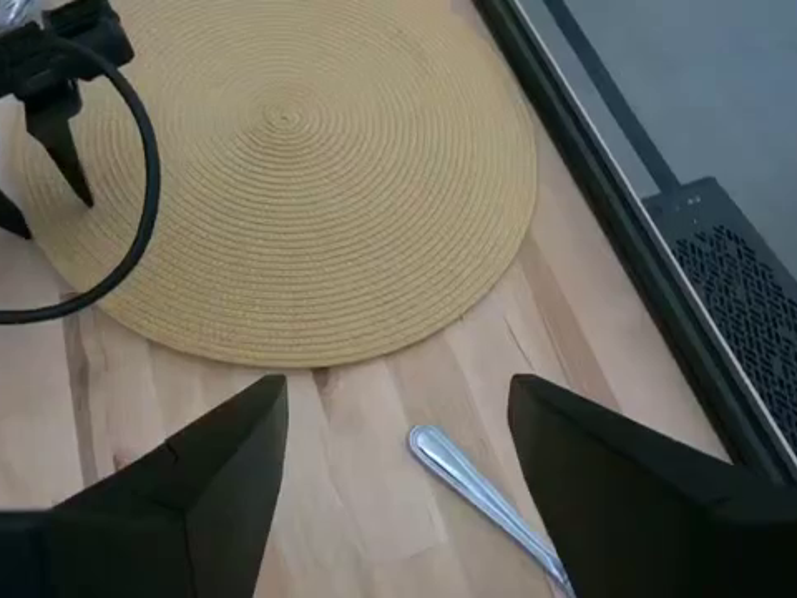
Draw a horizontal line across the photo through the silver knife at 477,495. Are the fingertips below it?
nope

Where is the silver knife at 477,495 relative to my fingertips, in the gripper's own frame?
61 millimeters right / 147 millimeters down / 143 millimeters forward

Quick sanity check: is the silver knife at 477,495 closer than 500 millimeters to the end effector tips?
yep

